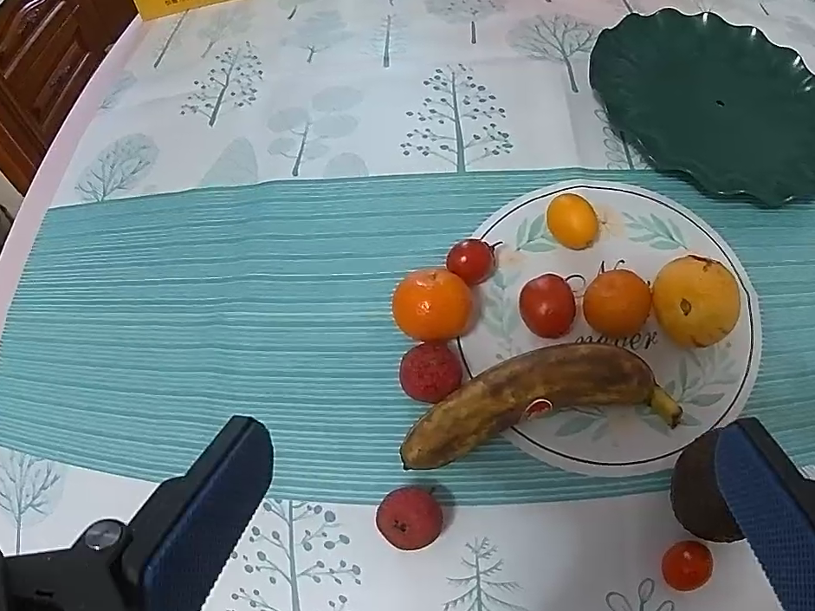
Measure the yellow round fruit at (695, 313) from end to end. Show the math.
Physical span ≈ 5.0 cm
Edge pixels: (695, 256), (695, 347)
Span in the image = 347 - 256 = 91 px
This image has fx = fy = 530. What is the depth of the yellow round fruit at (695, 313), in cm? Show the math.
Depth = focal length · physical span / span in the image = 530 · 5.0 / 91 = 29.1 cm
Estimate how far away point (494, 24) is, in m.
0.48
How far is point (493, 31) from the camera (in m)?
0.48
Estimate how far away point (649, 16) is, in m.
0.46
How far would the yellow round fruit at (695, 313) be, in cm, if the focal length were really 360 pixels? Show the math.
Depth = focal length · physical span / span in the image = 360 · 5.0 / 91 = 19.8 cm
